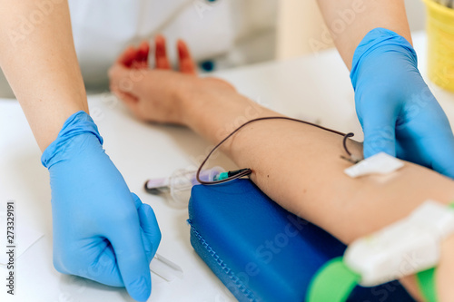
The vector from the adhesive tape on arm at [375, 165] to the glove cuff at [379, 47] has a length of one hundred ninety millimetres.
